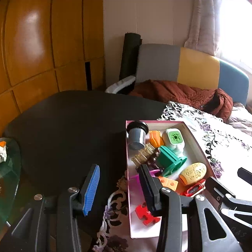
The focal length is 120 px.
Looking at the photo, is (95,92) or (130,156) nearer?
(130,156)

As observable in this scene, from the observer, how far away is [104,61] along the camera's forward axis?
51.92 inches

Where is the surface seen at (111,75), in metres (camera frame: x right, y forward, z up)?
(-0.172, 1.430, 0.660)

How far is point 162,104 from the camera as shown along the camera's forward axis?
0.516 meters

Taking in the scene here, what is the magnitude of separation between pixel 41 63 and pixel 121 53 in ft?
3.066

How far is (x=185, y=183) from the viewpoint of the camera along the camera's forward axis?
195 millimetres

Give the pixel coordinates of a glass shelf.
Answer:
(11, 174)

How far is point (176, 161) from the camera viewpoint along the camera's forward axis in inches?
8.52

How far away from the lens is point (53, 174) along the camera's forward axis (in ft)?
0.738

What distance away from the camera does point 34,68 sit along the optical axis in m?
0.558

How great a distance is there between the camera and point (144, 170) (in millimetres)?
101

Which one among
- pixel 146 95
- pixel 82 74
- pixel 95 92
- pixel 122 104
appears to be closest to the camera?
pixel 122 104

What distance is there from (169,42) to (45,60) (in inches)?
44.73

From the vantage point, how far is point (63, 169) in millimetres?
241

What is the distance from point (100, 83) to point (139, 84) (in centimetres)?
63.0

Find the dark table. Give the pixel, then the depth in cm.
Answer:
(73, 126), 38.2 cm

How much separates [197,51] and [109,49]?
3.298ft

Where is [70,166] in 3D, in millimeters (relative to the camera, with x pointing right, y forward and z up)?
(-129, 248, -95)

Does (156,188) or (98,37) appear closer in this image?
(156,188)
